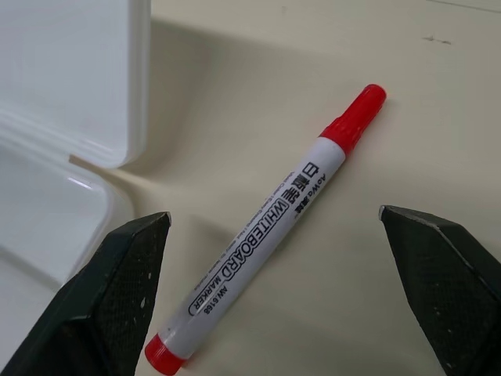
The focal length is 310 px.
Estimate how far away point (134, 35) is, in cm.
10.6
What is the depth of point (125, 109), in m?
0.118
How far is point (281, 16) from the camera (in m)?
0.167
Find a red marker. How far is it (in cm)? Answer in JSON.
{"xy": [270, 227], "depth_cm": 11.6}
